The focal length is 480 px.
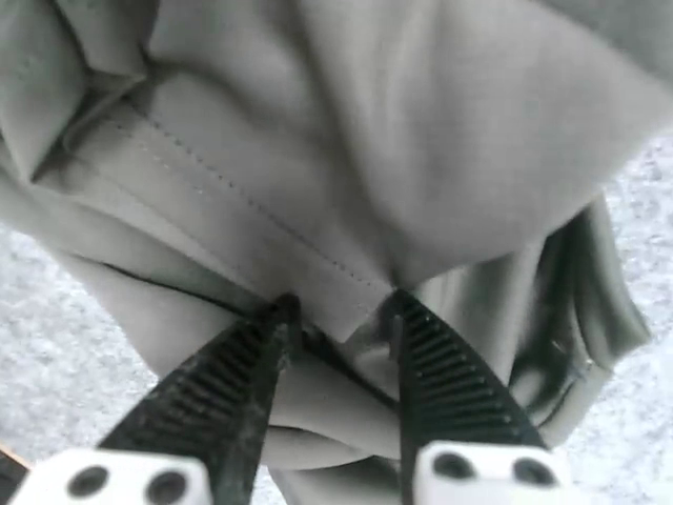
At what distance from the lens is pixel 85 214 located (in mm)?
123

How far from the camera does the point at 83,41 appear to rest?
0.334 feet

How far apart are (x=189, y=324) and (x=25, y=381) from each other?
0.073 m

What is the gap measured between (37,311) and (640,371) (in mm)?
191

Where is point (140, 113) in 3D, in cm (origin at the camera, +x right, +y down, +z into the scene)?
(-4.6, -3.2, 11.5)

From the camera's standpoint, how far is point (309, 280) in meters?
0.135

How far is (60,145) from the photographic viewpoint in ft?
0.374

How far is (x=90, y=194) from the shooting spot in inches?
4.67

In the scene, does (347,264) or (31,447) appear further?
(31,447)

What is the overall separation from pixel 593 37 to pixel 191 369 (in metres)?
0.108

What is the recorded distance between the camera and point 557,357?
146 millimetres

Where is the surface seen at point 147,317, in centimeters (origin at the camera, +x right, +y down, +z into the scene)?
(-5.2, 2.0, 13.6)

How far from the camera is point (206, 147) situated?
117mm

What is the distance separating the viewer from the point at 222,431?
8.7cm

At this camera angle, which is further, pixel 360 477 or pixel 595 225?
pixel 360 477

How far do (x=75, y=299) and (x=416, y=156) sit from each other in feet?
0.354

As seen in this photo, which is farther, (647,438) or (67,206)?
(647,438)

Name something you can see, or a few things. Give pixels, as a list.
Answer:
- cloth (347, 138)
